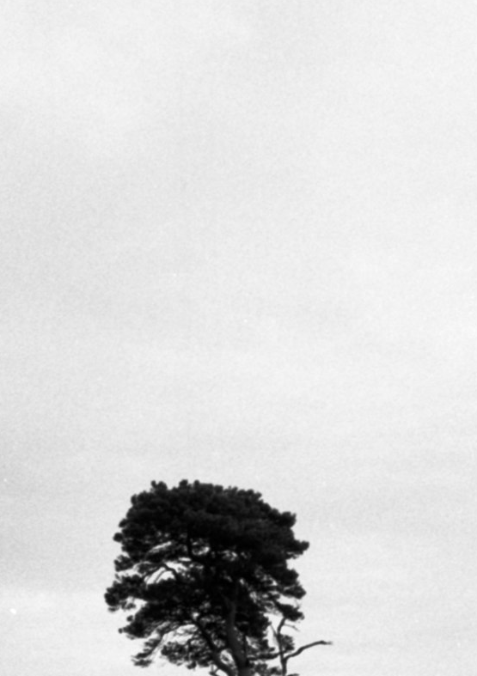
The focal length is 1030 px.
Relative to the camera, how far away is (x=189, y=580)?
34.3 metres

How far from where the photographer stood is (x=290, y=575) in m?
35.1

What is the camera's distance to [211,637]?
115 ft

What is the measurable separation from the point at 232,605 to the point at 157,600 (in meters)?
2.51

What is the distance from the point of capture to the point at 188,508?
112ft

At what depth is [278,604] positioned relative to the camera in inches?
1385

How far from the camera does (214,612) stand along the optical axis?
114 feet

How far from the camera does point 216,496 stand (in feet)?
114

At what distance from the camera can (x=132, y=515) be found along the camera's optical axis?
114 ft

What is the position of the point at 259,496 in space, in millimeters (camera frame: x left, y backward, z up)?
(-737, -36761, -5774)

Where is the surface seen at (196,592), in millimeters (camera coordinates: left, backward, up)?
(1423, -34451, -8658)

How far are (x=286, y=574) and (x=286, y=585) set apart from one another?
1.50 feet

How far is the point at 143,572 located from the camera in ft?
114

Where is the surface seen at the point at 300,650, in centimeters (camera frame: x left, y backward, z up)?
(-183, -3016, -932)

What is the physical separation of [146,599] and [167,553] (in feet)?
5.53
